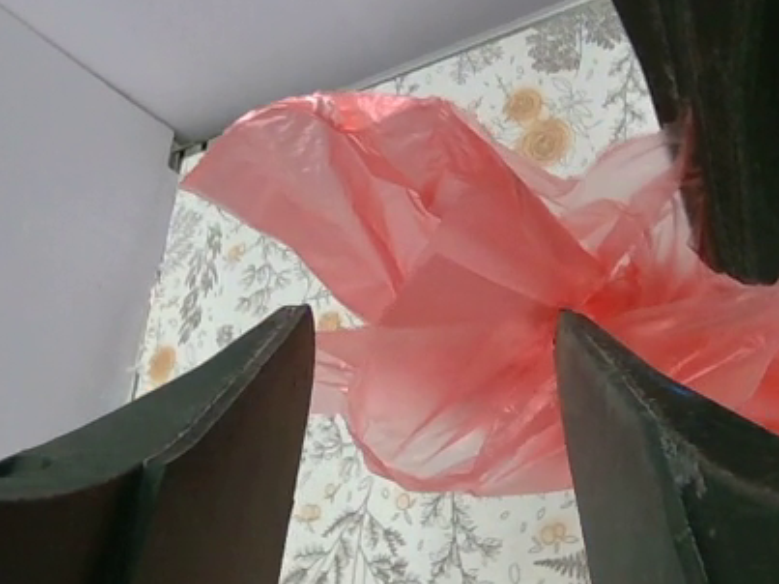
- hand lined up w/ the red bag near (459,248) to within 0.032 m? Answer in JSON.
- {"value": true}
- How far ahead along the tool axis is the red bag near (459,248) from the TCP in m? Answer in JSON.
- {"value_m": 0.008}
